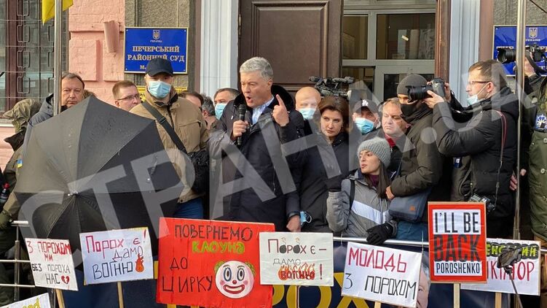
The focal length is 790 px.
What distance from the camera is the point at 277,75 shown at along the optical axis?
27.4ft

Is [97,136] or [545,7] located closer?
[97,136]

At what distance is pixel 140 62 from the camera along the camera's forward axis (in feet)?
27.2

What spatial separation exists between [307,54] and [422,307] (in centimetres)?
413

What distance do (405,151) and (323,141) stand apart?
1.80 ft

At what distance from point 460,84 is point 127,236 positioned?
421cm

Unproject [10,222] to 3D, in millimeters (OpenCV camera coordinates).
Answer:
(-1886, 494, 5676)

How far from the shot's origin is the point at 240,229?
4.75 metres

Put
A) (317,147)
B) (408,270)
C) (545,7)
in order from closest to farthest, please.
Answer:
(408,270) → (317,147) → (545,7)

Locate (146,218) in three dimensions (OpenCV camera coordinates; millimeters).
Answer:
(-773, 391, 4801)

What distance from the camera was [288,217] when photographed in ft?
16.7

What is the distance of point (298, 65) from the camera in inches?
328

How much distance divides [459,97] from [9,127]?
16.2ft

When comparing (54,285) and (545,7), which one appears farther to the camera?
(545,7)

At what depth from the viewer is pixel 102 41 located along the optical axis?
28.0 ft

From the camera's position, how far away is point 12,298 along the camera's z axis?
6.00m

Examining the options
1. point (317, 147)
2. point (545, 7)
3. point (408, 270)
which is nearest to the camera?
point (408, 270)

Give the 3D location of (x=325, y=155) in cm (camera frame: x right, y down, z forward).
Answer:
(35, 1, 526)

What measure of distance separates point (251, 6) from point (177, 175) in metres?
3.82

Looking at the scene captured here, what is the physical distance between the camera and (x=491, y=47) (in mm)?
7660

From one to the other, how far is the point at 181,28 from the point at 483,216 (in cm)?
462

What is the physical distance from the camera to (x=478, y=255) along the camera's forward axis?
177 inches

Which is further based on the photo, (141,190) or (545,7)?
(545,7)
